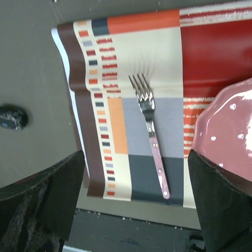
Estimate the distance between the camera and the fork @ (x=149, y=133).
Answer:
The distance from the camera to the fork @ (x=149, y=133) is 316 mm.
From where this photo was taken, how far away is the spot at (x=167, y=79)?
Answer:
The distance from the camera to the spot at (x=167, y=79) comes out to 279 mm.
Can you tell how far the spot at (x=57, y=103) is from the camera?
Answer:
In this image, the depth of the spot at (x=57, y=103) is roughly 359 mm.
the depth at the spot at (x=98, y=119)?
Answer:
The depth at the spot at (x=98, y=119) is 343 mm.
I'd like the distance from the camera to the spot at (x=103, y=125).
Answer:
The distance from the camera to the spot at (x=103, y=125) is 343 mm.
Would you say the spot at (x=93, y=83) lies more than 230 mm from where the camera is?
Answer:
Yep
